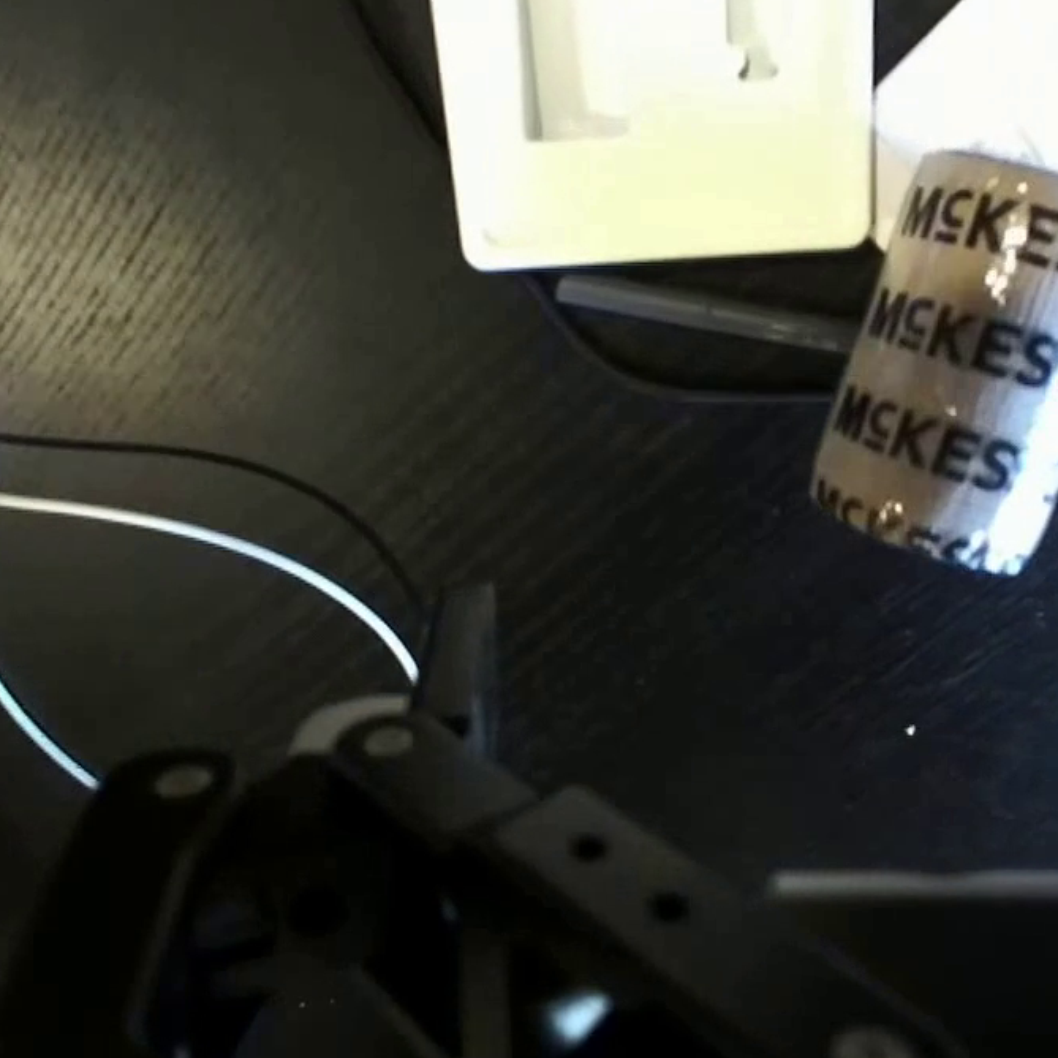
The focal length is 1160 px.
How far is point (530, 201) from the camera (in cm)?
25.8
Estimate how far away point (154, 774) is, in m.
0.106
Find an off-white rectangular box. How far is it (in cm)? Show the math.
Location: (671, 209)
Endpoints: (445, 109), (872, 109)
Apparent size = 872 − 445 = 427 px
Real size ≈ 9.1 cm
Distance = focal length × real size / apparent size = 1160 × 9.1 / 427 = 24.7 cm
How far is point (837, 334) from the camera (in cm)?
27.4
